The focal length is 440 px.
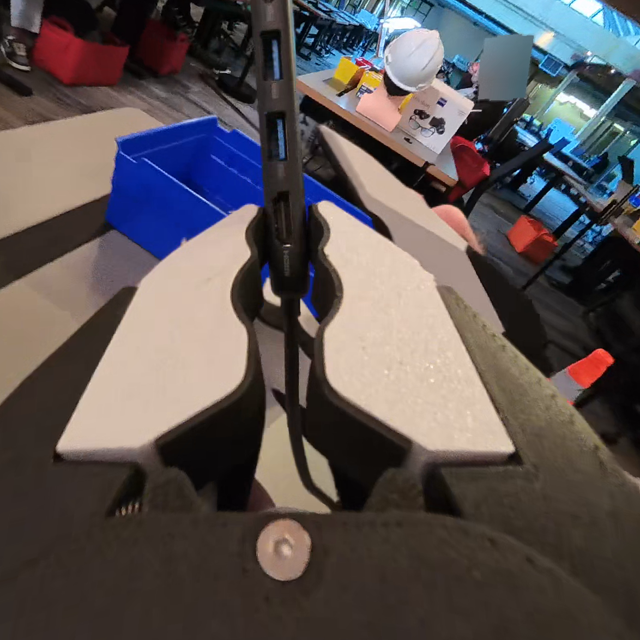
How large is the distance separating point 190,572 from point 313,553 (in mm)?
13

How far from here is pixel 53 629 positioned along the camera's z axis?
0.156 ft

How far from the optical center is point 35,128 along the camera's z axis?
0.493 m

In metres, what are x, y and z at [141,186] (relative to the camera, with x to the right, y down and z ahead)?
(-0.180, -0.138, 0.407)

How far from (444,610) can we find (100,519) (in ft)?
0.134

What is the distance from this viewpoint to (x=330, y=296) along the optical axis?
0.095 meters

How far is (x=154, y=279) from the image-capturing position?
0.303 feet

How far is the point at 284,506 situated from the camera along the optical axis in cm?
36.5

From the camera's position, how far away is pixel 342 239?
0.106 m

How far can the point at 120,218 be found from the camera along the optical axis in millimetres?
445

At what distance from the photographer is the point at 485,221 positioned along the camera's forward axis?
4700 mm

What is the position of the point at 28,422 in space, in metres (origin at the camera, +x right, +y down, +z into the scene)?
(-0.045, 0.014, 0.067)

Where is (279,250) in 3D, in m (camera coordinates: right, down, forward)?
(-0.012, -0.021, 0.119)

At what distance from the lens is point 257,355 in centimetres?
7.9
